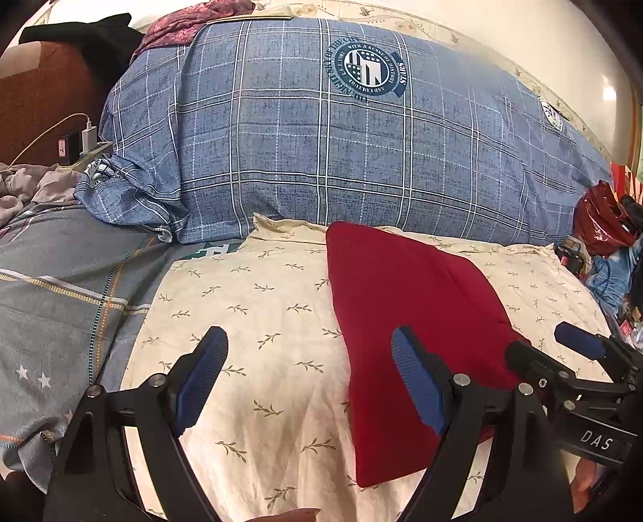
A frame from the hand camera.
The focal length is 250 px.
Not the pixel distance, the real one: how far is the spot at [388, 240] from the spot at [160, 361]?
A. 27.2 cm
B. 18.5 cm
A

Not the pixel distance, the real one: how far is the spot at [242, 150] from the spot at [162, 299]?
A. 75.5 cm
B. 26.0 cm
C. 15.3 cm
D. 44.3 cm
B

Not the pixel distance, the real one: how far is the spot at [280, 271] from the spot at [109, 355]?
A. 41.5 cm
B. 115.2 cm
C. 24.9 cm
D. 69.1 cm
C

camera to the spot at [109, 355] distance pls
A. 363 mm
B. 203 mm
B

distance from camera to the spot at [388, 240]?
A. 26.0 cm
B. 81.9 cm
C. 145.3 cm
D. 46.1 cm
A

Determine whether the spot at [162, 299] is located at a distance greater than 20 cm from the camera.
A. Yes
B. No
A

